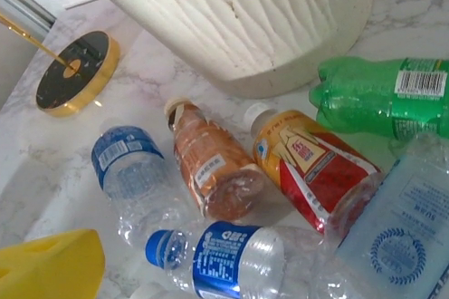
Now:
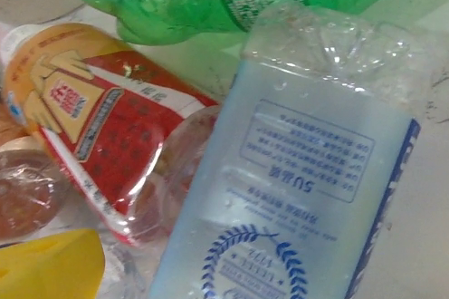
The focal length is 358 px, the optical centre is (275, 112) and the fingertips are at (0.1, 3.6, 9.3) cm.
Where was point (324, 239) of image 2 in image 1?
[437, 243]
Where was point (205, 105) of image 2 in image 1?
[377, 170]
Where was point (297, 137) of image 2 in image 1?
[430, 194]
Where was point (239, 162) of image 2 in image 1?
[398, 200]
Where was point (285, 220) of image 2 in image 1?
[419, 230]
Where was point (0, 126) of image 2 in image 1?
[240, 154]
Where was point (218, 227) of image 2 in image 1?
[383, 227]
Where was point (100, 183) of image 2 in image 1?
[317, 195]
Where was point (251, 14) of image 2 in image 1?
[405, 132]
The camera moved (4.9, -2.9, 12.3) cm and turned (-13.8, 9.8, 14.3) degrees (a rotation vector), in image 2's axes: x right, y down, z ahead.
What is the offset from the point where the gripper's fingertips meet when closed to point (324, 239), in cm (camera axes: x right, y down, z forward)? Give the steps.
Match in image 1: (437, 243)
Lens distortion: small
Without the rotation = (437, 243) rotated by (13.8, -9.8, -14.3) degrees = (377, 116)
Disparity in y = 116 - 239 = -123 px
Pixels from centre = 116 - 112 = 4 px
Depth = (focal length * move down - pixels from centre * move ahead) / disparity = (358 * (-2.9) - 4 * 12.3) / (-123) = (-1038.2 - 49.2) / (-123) = -1087.4 / (-123) = 8.8 cm
Right of the camera = (x - centre x) * depth / focal length = (324 - 275) * 8.8 / 358 = 1.2 cm
Down from the camera = (y - centre y) * depth / focal length = (239 - 112) * 8.8 / 358 = 3.1 cm
From the fingertips = (right, down, depth) - fingertips = (1.2, 3.1, 8.8) - (0.1, 3.6, 9.3) = (1.1, -0.5, -0.5) cm
Is that point where the fingertips would close? yes
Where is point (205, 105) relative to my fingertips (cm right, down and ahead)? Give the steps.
Match in image 1: (377, 170)
Lens distortion: small
Without the rotation = (377, 170) rotated by (13.8, -9.8, -14.3) degrees = (314, 65)
Disparity in x = 314 - 205 = 109 px
Pixels from centre = 314 - 275 = 39 px
Depth = (focal length * move right - pixels from centre * move ahead) / disparity = (358 * 4.9 - 39 * 12.3) / 109 = (1754.2 - 479.7) / 109 = 1274.5 / 109 = 11.7 cm
Right of the camera = (x - centre x) * depth / focal length = (205 - 275) * 11.7 / 358 = -2.3 cm
Down from the camera = (y - centre y) * depth / focal length = (105 - 112) * 11.7 / 358 = -0.2 cm
From the fingertips = (right, down, depth) - fingertips = (-2.3, -0.2, 11.7) - (0.1, 3.6, 9.3) = (-2.4, -3.8, 2.4) cm
Is that point where the fingertips would close? no
